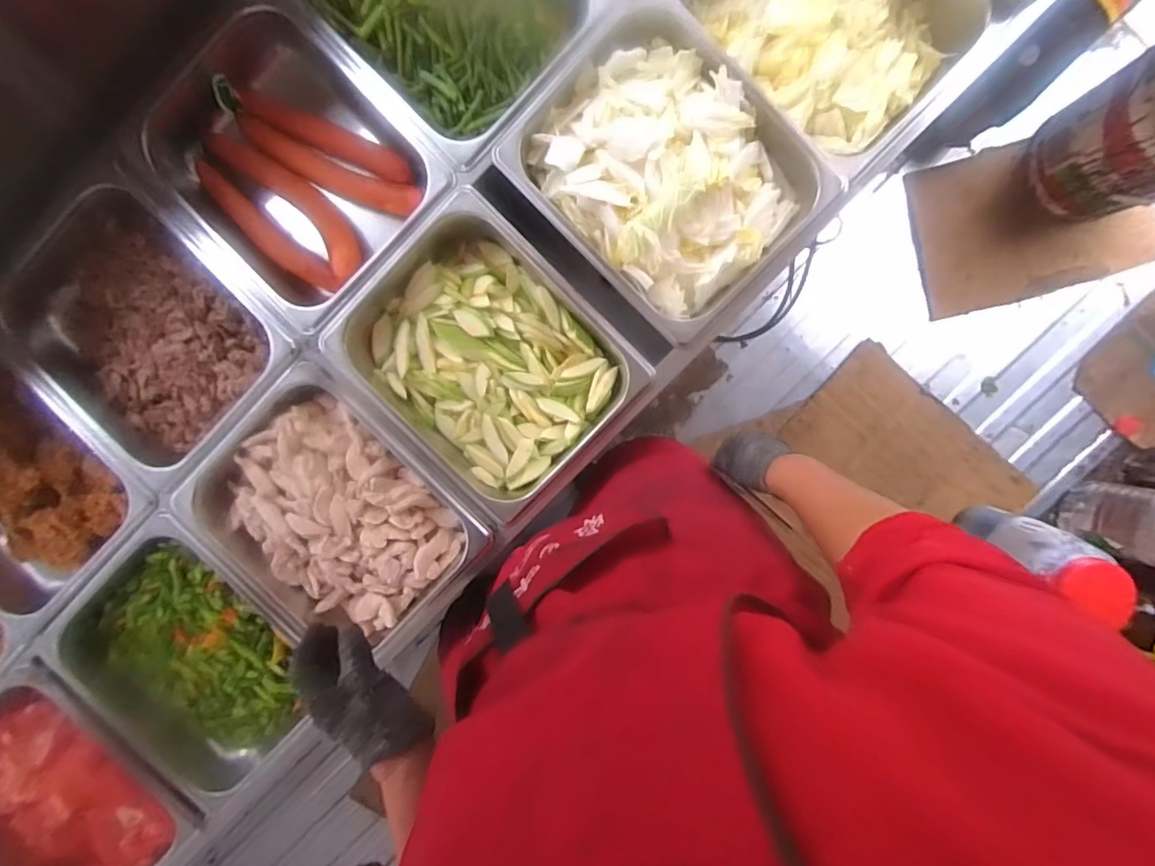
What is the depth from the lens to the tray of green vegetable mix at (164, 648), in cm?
73.3
